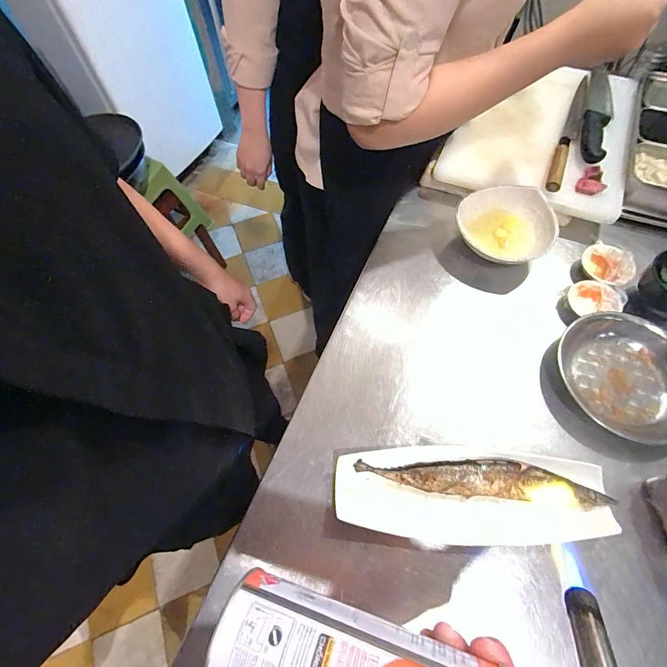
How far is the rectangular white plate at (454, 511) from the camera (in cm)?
40.6
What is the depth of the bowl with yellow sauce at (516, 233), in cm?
56.1
